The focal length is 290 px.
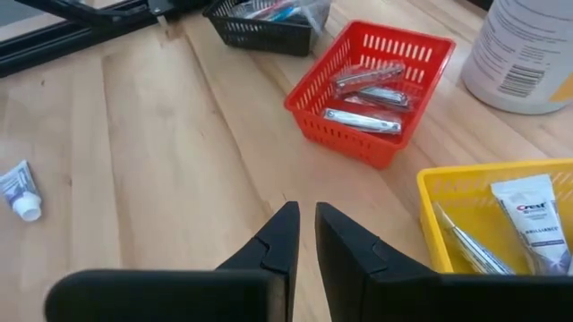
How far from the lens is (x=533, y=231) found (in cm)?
19.6

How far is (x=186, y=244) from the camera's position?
0.261 m

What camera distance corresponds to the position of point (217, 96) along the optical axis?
36.7 centimetres

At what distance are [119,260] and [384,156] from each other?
0.831 ft

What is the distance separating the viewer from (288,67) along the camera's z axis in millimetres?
380

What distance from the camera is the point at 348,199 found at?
0.265m

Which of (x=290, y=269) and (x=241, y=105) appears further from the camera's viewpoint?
(x=241, y=105)

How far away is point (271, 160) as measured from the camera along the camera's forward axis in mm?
300

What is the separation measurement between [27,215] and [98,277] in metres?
0.344

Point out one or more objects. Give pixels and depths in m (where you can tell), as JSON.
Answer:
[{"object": "red bin", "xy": [372, 89], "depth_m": 0.320}, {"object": "yellow bin", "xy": [501, 215]}]

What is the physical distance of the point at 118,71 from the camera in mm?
425

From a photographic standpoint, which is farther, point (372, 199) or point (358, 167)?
point (358, 167)

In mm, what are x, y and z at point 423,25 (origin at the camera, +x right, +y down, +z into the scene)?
(191, -188, 396)

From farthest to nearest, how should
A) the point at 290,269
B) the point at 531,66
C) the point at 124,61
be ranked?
the point at 124,61 → the point at 531,66 → the point at 290,269

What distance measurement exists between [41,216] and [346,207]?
0.309 metres

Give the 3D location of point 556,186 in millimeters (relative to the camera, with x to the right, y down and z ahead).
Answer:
(203, 18, 215)

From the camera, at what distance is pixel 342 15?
0.432m

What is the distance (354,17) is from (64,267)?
1.525 ft
